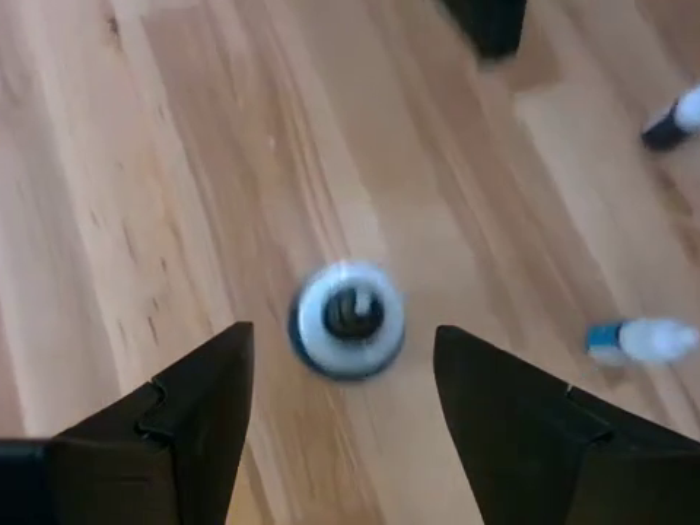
the point at <522, 181> or the point at <535, 477> nearer to camera
Reply in plain English.
In the depth comparison of the point at <522, 181> and the point at <535, 477>, the closer one is the point at <535, 477>.
Estimate the distance between the camera and the point at <159, 305>. Reply in plain English.
The camera depth at the point at <159, 305> is 20.9 cm.
Is the distance from the camera to the point at <534, 136> smaller than the distance from the camera to the point at <511, 369>? (yes/no)
No.
How far off is the point at <185, 146> from whoever took this picture? Reply in plain English.
The range from the camera to the point at <185, 146> is 22.7 cm.
How far is it from the point at <159, 305> over to the point at <522, 181>? Reply in plain English.
The straight-line distance between the point at <159, 305> and the point at <522, 181> is 18.2 cm.
Tell me how far into the scene the point at <263, 325> sits, measured from the camera. Reply in plain English.
The point at <263, 325> lies at roughly 21.0 cm from the camera.
The point at <511, 369> is how far from the point at <263, 325>? Reply in plain English.
Straight-line distance, the point at <263, 325> to the point at <511, 369>: 14.4 cm.
I need the actual distance from the point at <535, 477> to the point at <185, 146>, not the on-screen one. Reply in plain English.
A string stretched from the point at <535, 477> to the point at <185, 146> would measure 21.0 cm.
